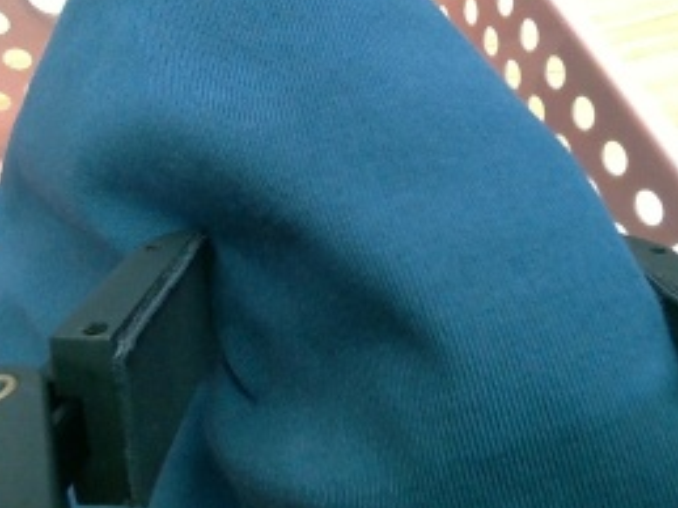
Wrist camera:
Input: Roughly how far is pixel (x=113, y=236) from pixel (x=244, y=226) in the actual scene?
[A] 2.6 cm [B] 0.6 cm [C] 1.2 cm
Output: [A] 2.6 cm
Input: Roughly how far is pixel (x=43, y=336) from pixel (x=482, y=242) in the actual scene?
[A] 9.8 cm [B] 20.6 cm [C] 4.7 cm
Output: [A] 9.8 cm
Input: Roughly how far is pixel (x=268, y=189) from pixel (x=106, y=129) in the actual scene?
[A] 11.0 cm [B] 5.6 cm [C] 2.8 cm
Output: [C] 2.8 cm
Input: What's the range from the camera to pixel (x=43, y=336)?
[A] 12.3 cm [B] 8.1 cm
Output: [A] 12.3 cm
Input: Find the distance between pixel (x=244, y=226) and the camera.
[A] 26.0 cm [B] 14.8 cm [C] 8.4 cm
Output: [C] 8.4 cm
Input: Please tell me the depth of pixel (x=48, y=247) as seen from the camera.
[A] 6.9 cm [B] 12.2 cm
Output: [B] 12.2 cm
Input: distance from camera to pixel (x=268, y=189)?
[A] 12.0 cm [B] 8.3 cm
Output: [B] 8.3 cm
